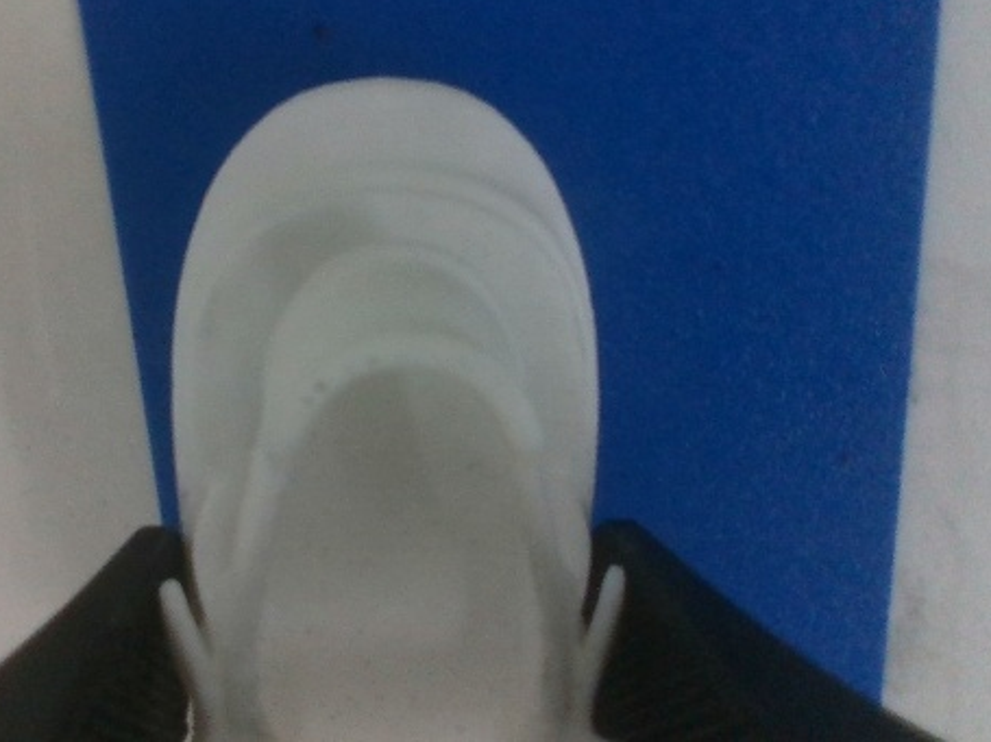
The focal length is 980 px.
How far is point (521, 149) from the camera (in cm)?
12.3
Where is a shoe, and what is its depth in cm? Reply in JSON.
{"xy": [386, 347], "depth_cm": 11.8}
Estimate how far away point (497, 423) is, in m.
0.118
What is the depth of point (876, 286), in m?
0.120
